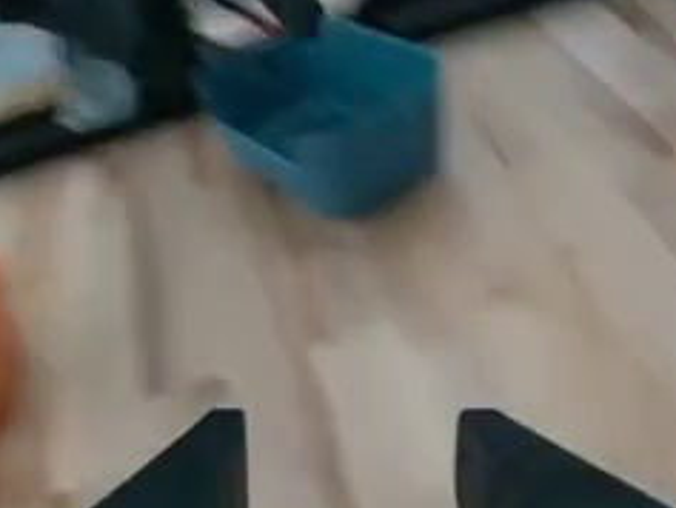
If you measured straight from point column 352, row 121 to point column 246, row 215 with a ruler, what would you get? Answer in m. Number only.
0.107
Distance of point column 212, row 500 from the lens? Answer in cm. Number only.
7.9
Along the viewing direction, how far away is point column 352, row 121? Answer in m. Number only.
0.612
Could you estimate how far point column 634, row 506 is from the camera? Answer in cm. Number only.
8.1
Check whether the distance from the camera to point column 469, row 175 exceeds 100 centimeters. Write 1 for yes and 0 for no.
0
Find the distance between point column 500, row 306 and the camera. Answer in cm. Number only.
44.4
